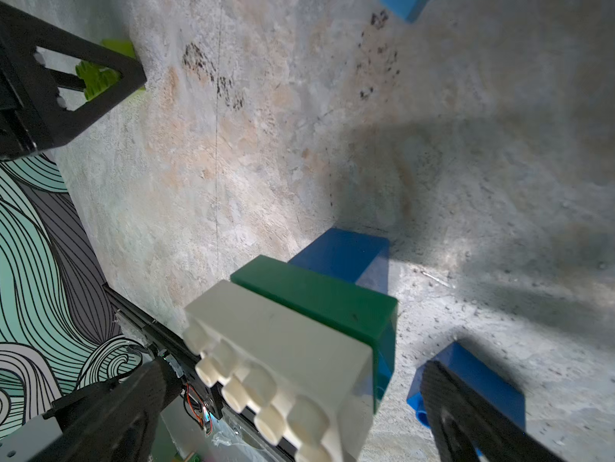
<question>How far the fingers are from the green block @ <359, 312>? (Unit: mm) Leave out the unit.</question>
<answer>37</answer>
